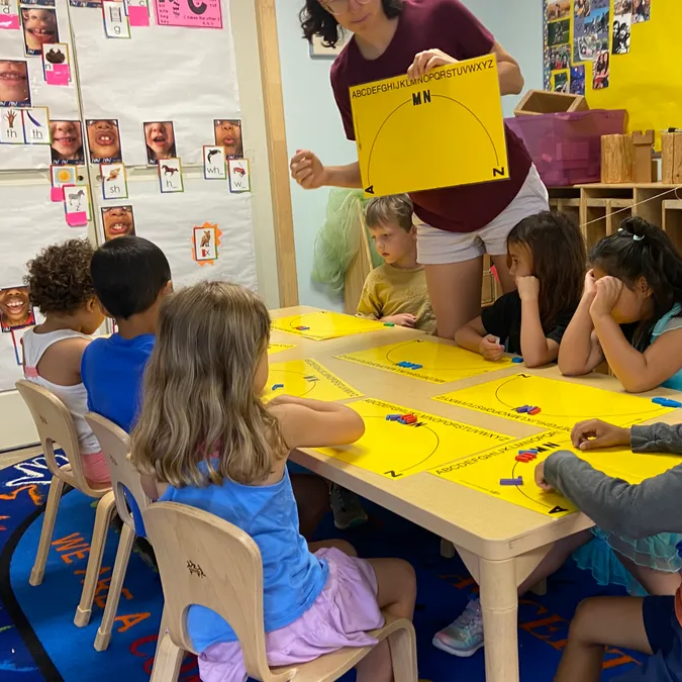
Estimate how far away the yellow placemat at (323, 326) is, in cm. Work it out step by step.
Edges: (272, 326), (389, 326)
True span ≈ 37.0 cm
Span in pixels = 389 - 272 = 117 px
Focal length ≈ 890 px
Distance = focal length · true span / span in pixels = 890 · 37.0 / 117 = 281.5 cm
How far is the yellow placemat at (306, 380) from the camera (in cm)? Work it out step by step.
Edges: (263, 393), (362, 395)
True span ≈ 22.8 cm
Span in pixels = √((362 - 263)² + (395 - 393)²) = 99 px
Distance = focal length · true span / span in pixels = 890 · 22.8 / 99 = 205.0 cm
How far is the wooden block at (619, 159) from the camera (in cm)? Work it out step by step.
Edges: (617, 134), (617, 183)
True span ≈ 20.8 cm
Span in pixels = 183 - 134 = 49 px
Distance = focal length · true span / span in pixels = 890 · 20.8 / 49 = 377.8 cm
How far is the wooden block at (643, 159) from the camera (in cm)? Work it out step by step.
Edges: (642, 131), (644, 183)
True span ≈ 21.5 cm
Span in pixels = √((644 - 642)² + (183 - 131)²) = 52 px
Distance = focal length · true span / span in pixels = 890 · 21.5 / 52 = 368.0 cm
